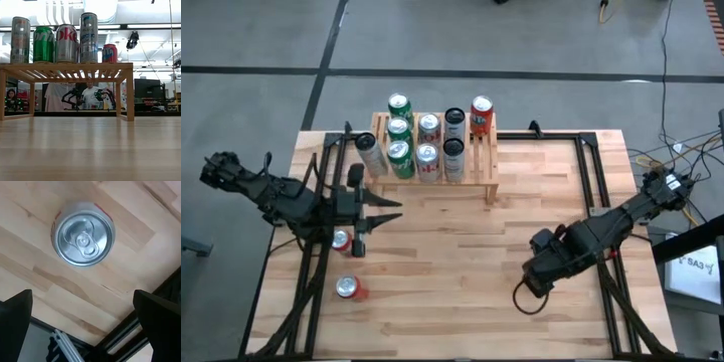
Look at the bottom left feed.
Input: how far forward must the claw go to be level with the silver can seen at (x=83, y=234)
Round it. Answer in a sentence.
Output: Along the tool axis, the silver can seen at (x=83, y=234) sits beyond the tool tip by 6 centimeters.
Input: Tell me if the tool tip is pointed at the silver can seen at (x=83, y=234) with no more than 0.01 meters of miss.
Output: no
